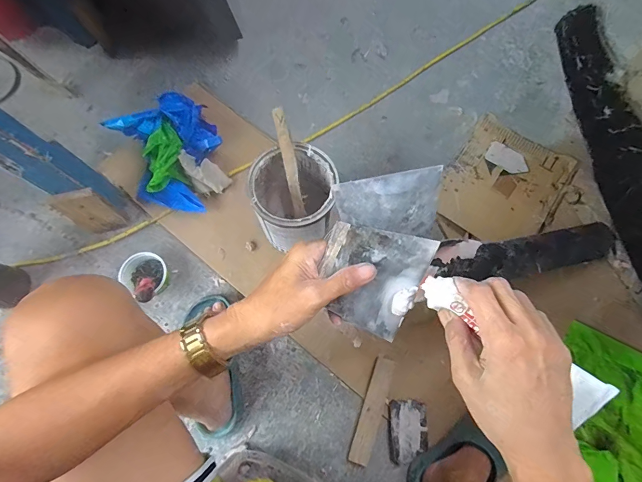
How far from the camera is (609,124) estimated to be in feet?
2.944

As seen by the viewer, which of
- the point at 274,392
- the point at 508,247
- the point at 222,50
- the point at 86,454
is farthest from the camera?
the point at 222,50

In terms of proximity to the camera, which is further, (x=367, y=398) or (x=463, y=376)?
(x=367, y=398)

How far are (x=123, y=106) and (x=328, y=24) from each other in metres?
0.588

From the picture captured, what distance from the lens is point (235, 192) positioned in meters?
0.837

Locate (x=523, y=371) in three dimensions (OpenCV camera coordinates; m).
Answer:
(0.140, 0.090, 0.247)

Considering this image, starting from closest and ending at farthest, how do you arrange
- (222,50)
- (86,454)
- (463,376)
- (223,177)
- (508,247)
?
(463,376), (86,454), (508,247), (223,177), (222,50)

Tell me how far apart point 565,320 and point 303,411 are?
578 mm

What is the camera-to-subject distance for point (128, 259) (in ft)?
2.564

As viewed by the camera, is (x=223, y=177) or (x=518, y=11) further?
(x=518, y=11)

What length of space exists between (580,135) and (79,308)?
3.594ft

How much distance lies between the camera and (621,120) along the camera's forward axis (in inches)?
35.15

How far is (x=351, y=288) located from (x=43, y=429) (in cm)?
25.9

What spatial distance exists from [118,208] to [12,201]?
1.038 ft

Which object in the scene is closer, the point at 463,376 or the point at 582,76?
the point at 463,376

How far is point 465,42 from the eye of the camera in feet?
3.274

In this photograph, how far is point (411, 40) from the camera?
988mm

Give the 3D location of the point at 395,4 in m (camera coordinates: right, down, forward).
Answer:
(0.213, -0.672, 1.025)

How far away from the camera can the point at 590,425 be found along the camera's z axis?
0.699 meters

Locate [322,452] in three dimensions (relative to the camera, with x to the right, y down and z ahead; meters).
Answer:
(0.004, 0.412, 0.717)

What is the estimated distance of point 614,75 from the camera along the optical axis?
0.928 meters

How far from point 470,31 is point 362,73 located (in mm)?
347

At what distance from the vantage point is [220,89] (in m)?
0.956
